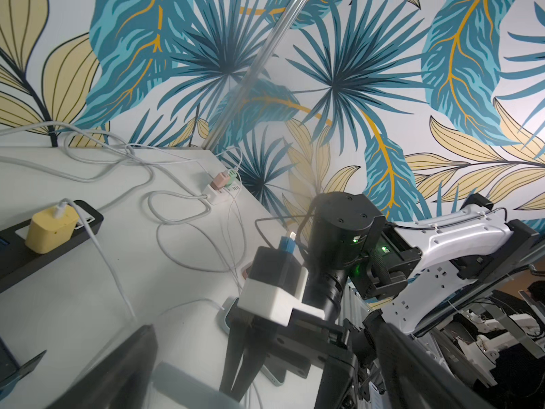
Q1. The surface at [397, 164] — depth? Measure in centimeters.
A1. The camera is separated from the surface at [397, 164] by 77.0 centimeters.

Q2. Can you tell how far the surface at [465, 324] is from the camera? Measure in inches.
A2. The camera is separated from the surface at [465, 324] by 49.5 inches.

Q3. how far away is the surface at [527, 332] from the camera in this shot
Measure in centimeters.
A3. The z-distance from the camera to the surface at [527, 332] is 78.3 centimeters.

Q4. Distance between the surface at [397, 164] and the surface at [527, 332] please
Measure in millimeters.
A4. Taking depth into account, the surface at [397, 164] and the surface at [527, 332] are 676 millimeters apart.

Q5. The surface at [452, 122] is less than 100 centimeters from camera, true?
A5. yes

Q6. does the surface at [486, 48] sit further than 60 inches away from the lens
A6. no

